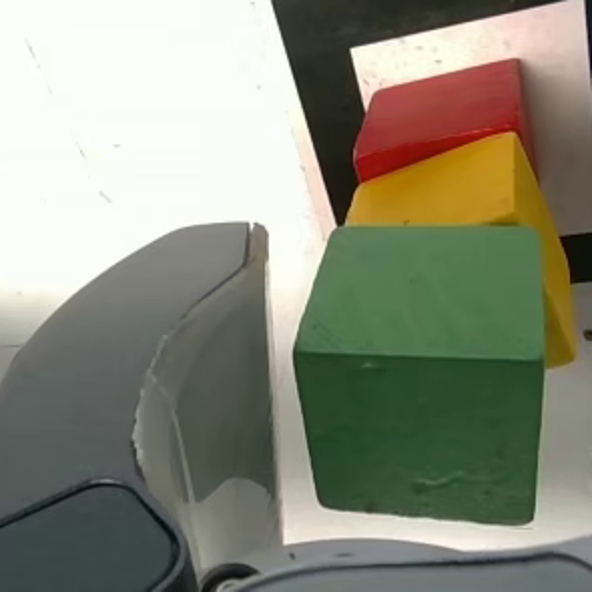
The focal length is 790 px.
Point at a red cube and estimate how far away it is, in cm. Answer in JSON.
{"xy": [418, 121], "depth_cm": 19.7}
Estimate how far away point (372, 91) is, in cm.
22.4
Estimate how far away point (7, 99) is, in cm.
25.6
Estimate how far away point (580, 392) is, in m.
0.27
